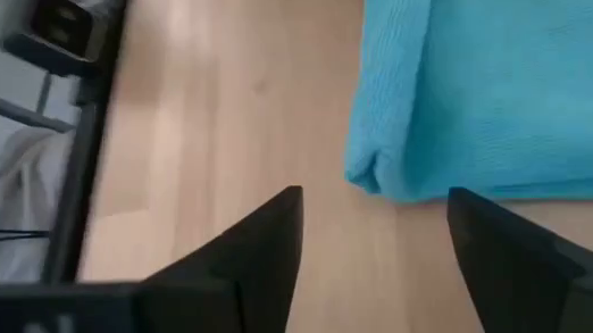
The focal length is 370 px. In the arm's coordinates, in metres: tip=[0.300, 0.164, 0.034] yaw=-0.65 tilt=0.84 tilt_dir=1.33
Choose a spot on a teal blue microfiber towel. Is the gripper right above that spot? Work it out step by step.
Teal blue microfiber towel: at (534, 98)
Spot straight below the gripper: (417, 223)
Error right in the image ~ 0.050 m
Error up in the image ~ 0.043 m
Image right, in the arm's axes = (cos(yaw), sin(yaw)) = (cos(-0.65), sin(-0.65)) = (0.796, -0.605)
Image up, in the arm's axes = (-sin(yaw), cos(yaw)) = (0.605, 0.796)
Move = error right * image right + error up * image up = 0.050 * (0.796, -0.605) + 0.043 * (0.605, 0.796) = (0.066, 0.004) m
Goal = tip + move = (0.300, 0.164) + (0.066, 0.004) = (0.366, 0.168) m
Distance to move = sqrt(0.066**2 + 0.004**2) = 0.066 m
Lined up (within 0.02 m)? 0.066 >= 0.02, so no
